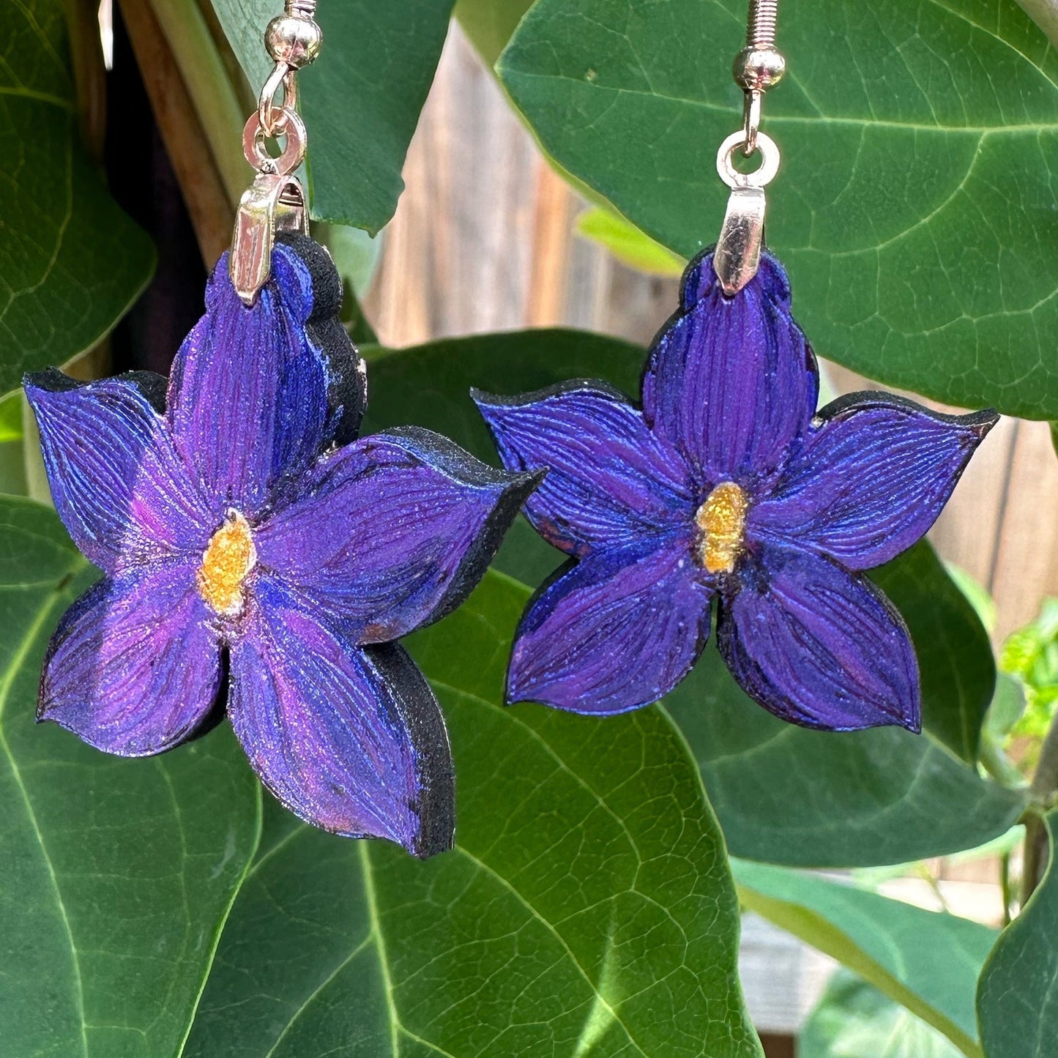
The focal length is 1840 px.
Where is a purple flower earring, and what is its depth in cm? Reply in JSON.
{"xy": [266, 545], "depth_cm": 12.0}
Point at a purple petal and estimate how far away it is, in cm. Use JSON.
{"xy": [392, 531], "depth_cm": 11.6}
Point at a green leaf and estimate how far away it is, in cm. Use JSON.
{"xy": [709, 706], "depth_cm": 15.8}
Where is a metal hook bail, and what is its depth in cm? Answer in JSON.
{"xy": [268, 202], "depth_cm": 12.1}
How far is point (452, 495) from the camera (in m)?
0.11
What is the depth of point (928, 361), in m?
0.14
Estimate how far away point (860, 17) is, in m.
0.13
